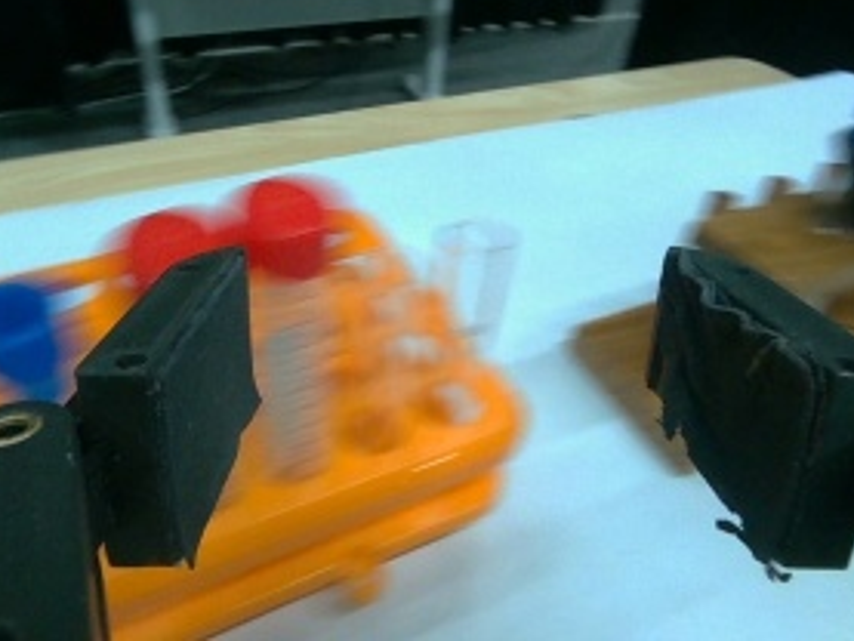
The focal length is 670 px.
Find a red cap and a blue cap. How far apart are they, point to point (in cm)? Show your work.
Red cap: at (285, 201), depth ≈ 12.5 cm
Blue cap: at (7, 312), depth ≈ 10.5 cm
Offset across the image ≈ 4.5 cm
Depth offset = 12.5 − 10.5 = 2.0 cm
Straight-line distance = √(offset across the image² + depth offset²) = √(4.5² + 2.0²) = 4.9 cm
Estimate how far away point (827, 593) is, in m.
0.200
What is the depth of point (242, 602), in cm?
17.0
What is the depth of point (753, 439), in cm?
7.6
